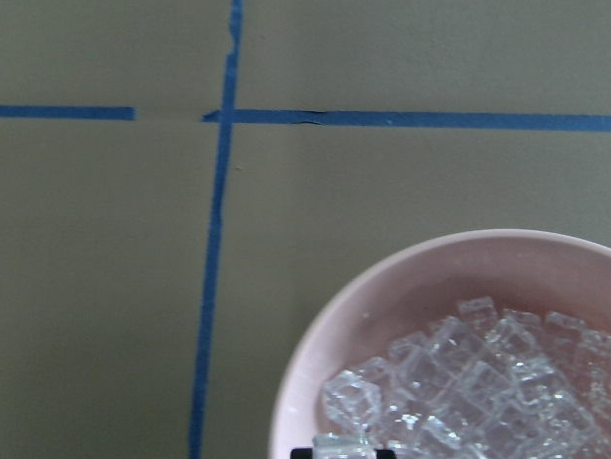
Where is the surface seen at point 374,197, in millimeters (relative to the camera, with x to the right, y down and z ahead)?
(46, -21, 300)

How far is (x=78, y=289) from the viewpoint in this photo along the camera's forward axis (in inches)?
13.15

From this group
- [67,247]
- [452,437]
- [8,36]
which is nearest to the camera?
[452,437]

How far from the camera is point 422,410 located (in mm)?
234

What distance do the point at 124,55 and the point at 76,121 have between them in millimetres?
63

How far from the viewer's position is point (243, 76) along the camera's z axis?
32.5 centimetres

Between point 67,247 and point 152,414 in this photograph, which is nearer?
point 152,414

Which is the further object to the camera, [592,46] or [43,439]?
[43,439]

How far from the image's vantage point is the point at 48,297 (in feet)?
1.110

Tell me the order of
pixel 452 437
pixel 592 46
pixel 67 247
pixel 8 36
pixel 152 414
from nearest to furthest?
pixel 452 437 < pixel 592 46 < pixel 152 414 < pixel 67 247 < pixel 8 36

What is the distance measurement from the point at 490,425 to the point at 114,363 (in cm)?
24.8

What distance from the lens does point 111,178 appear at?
1.108 feet

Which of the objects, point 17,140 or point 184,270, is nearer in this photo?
point 184,270

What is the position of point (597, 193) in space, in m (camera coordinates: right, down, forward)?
(0.177, -0.022, 0.275)

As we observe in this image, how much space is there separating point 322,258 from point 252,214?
0.057 meters

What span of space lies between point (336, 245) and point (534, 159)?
0.135 m

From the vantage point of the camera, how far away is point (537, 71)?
0.288 m

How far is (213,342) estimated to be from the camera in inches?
12.24

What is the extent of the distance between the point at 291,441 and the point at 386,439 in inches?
2.22

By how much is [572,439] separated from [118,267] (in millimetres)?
298

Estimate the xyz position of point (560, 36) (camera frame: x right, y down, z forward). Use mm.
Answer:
(162, -122, 288)

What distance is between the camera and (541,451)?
219 mm

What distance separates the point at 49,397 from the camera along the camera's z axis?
1.083ft
